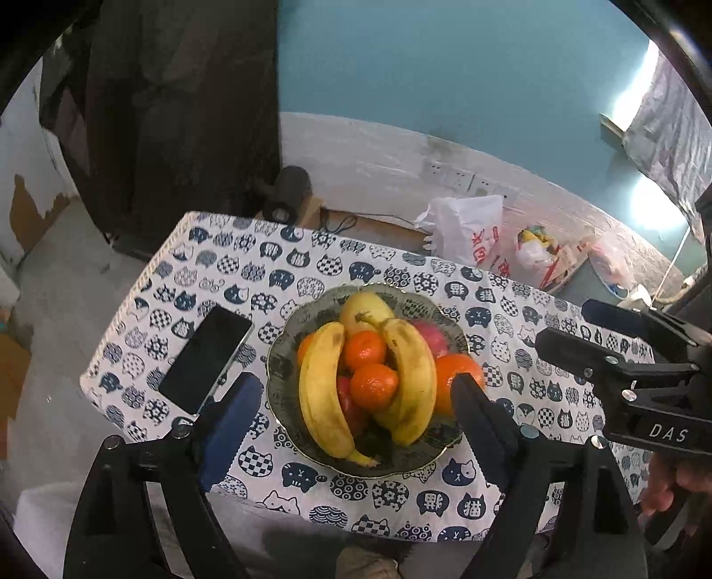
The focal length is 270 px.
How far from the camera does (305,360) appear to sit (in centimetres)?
25.2

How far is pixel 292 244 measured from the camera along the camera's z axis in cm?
44.1

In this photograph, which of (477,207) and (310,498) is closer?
(310,498)

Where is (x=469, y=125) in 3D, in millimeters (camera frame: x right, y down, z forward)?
(343, -520, 640)

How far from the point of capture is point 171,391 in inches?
11.21

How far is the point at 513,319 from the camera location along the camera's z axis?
393 millimetres

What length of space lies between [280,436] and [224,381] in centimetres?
10.6

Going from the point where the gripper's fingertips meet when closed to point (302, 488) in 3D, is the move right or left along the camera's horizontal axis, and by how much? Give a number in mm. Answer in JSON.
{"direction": "left", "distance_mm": 55}

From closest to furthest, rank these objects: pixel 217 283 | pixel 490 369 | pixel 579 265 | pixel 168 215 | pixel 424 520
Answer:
pixel 424 520
pixel 490 369
pixel 217 283
pixel 168 215
pixel 579 265

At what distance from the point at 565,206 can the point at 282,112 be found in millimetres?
1027

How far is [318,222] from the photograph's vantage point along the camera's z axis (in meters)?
1.000

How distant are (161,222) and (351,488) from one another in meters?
0.729

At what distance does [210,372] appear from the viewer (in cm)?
31.4

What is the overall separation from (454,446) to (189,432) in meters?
0.301

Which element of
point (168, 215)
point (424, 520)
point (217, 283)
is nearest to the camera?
point (424, 520)

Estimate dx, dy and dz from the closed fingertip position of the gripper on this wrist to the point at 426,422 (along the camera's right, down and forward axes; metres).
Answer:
(0.063, 0.071, 0.084)

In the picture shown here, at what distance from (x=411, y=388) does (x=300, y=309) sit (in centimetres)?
17.4

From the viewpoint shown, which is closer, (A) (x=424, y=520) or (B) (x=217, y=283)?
(A) (x=424, y=520)

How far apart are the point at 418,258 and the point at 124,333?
0.495m

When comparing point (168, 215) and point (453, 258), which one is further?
point (453, 258)

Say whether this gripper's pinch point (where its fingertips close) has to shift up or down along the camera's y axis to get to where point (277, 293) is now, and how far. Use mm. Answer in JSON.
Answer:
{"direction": "up", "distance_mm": 46}

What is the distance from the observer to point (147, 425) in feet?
0.810

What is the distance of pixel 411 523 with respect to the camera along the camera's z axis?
21.9 cm

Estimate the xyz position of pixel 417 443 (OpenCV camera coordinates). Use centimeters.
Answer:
(7.6, 17.2, 29.0)

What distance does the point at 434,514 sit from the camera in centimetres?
22.7

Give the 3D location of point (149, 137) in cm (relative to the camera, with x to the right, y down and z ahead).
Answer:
(-42.5, -33.7, 36.9)

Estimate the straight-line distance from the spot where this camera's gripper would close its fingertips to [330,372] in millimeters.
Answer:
125
